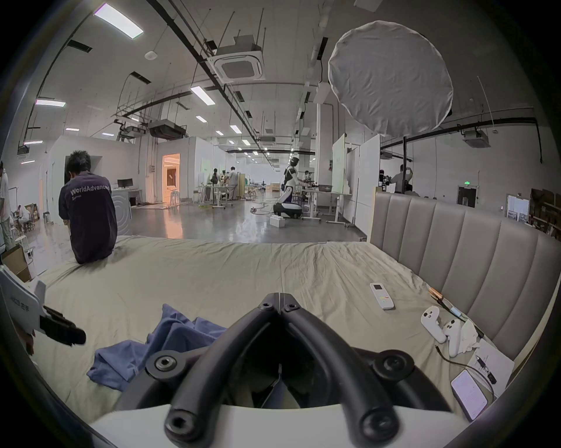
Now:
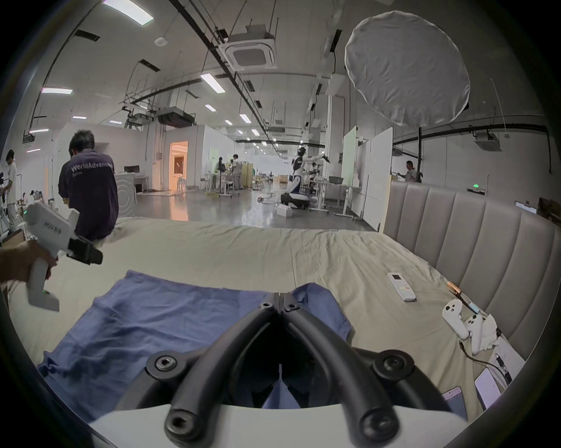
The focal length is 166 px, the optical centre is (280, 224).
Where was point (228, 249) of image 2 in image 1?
[222, 267]
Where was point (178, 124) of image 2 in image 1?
[170, 136]
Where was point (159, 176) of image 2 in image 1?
[152, 189]
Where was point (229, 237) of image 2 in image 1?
[224, 255]
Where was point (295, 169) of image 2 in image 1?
[287, 180]
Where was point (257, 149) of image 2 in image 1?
[249, 159]
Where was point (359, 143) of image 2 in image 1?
[348, 150]
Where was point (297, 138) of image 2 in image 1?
[287, 146]
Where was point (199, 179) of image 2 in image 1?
[192, 191]
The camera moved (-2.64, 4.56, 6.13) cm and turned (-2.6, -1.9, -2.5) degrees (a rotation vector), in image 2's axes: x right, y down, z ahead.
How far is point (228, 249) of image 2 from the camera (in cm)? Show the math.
Same point in image 1: (222, 267)
Lens distortion: small
With the camera's turn undone = (222, 267) rotated by (2.6, 1.9, 2.5) degrees = (227, 256)
Disparity in y = 256 - 249 = 7 px, too small to triangulate
Estimated depth ~ 63.0 cm
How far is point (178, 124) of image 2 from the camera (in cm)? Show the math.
Same point in image 1: (170, 136)
Lens distortion: too large to triangulate
Estimated depth ~ 543.9 cm
